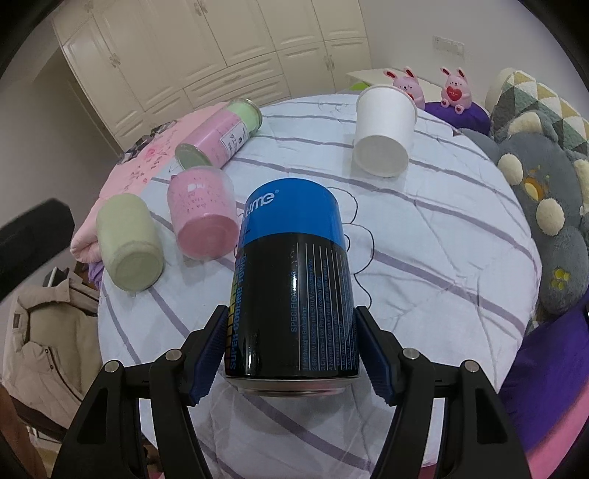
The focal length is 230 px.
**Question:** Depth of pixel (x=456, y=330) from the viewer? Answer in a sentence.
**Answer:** Measured from the camera, pixel (x=456, y=330) is 4.3 inches away.

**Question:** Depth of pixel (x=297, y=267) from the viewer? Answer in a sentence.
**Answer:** Measured from the camera, pixel (x=297, y=267) is 3.8 inches away.

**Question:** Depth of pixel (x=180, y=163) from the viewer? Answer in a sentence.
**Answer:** Measured from the camera, pixel (x=180, y=163) is 10.5 inches away.

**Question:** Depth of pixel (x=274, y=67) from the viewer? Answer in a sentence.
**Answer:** Measured from the camera, pixel (x=274, y=67) is 53.5 inches away.

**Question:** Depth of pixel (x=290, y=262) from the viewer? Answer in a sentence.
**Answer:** Measured from the camera, pixel (x=290, y=262) is 3.8 inches away.

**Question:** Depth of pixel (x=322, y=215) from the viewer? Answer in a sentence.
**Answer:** Measured from the camera, pixel (x=322, y=215) is 4.6 inches away.

